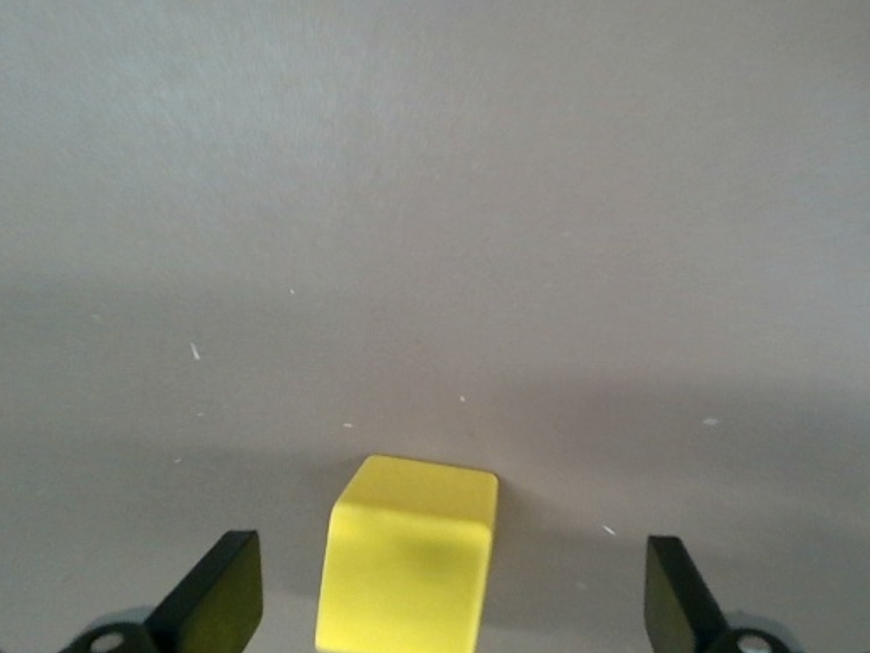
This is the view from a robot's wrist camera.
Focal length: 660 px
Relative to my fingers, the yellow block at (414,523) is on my left.
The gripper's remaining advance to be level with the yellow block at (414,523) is four centimetres.
